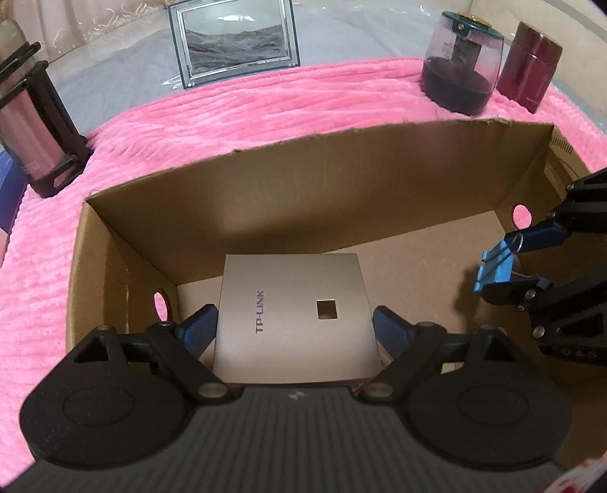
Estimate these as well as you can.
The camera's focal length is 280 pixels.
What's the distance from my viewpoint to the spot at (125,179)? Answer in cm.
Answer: 29.6 cm
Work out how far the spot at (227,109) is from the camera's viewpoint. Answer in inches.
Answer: 13.6 in
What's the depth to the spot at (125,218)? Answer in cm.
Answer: 13.4 cm
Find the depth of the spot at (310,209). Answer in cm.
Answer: 17.5 cm
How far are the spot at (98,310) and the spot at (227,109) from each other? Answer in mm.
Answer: 321 mm
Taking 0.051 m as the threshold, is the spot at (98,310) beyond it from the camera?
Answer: yes
